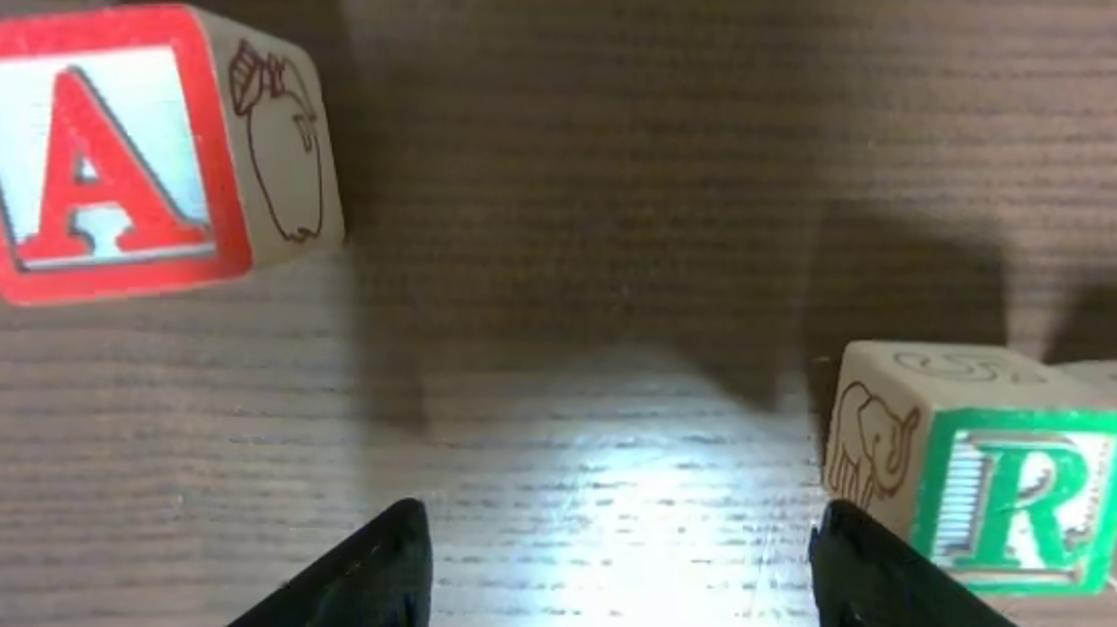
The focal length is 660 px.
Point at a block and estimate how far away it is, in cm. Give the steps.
Location: (152, 187)
Edges: (131, 6), (162, 289)
Apparent size = √((162 - 131)² + (289 - 6)²) = 285 px
Actual size ≈ 3.0 cm
Distance = focal length × actual size / apparent size = 660 × 3.0 / 285 = 6.9 cm
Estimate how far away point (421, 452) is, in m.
0.113
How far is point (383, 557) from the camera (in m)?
0.080
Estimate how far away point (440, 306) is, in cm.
10.8
